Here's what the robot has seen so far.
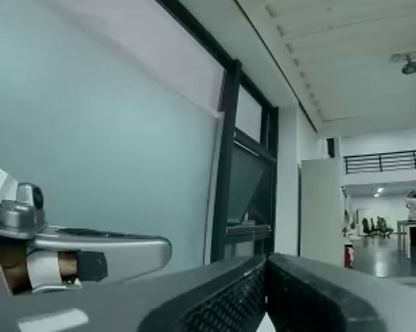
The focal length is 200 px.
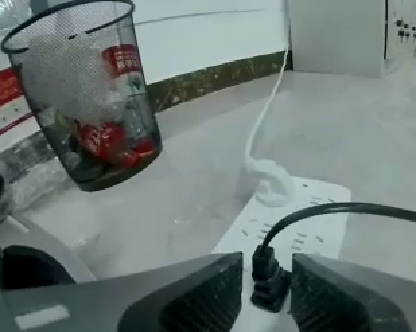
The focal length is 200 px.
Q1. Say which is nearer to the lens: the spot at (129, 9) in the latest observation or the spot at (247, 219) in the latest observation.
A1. the spot at (247, 219) in the latest observation

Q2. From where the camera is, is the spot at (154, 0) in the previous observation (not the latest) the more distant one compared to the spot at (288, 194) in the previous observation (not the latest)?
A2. no

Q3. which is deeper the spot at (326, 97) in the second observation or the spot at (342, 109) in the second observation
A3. the spot at (326, 97) in the second observation

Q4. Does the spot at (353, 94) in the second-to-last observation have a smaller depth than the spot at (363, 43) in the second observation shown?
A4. no

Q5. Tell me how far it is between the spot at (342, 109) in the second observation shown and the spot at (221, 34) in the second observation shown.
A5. 0.53 m

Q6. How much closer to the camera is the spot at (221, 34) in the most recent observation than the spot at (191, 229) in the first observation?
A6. 0.69 m

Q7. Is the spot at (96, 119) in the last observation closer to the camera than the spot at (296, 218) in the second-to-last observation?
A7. yes

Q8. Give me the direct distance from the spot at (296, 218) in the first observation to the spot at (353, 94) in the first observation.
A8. 1.85 m

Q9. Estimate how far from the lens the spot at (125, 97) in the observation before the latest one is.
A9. 1.06 m

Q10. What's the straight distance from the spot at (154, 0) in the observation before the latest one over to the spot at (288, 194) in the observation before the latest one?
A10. 2.05 m

